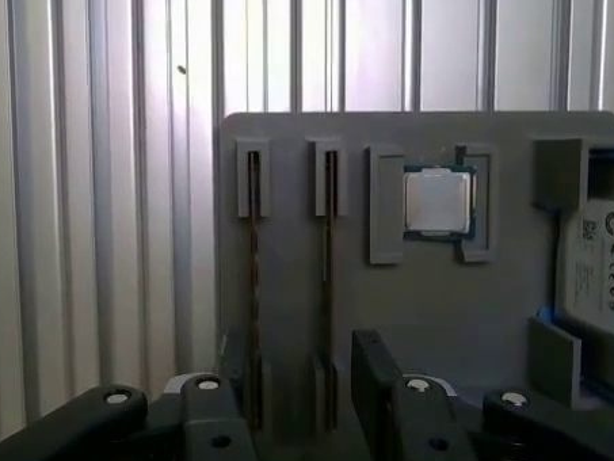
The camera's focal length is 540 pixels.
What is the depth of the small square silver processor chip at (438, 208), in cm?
26.2
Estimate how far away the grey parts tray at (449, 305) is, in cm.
28.0
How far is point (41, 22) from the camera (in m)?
0.265
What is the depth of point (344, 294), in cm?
27.2
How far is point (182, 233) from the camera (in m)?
0.276
